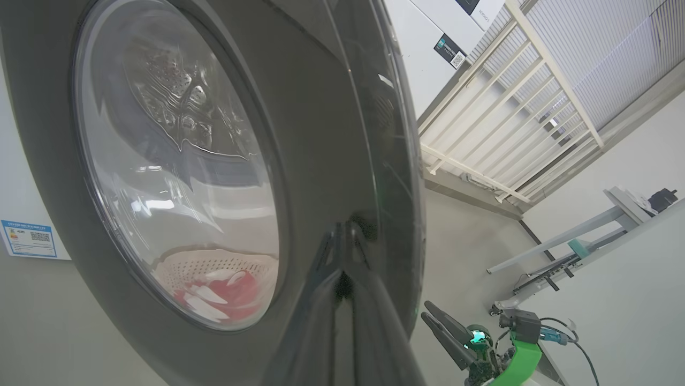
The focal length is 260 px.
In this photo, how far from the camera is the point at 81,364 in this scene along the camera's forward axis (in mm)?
452

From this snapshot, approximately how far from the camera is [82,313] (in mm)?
499

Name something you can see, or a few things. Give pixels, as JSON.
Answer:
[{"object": "white railing", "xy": [508, 108]}]

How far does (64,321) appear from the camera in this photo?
0.480m
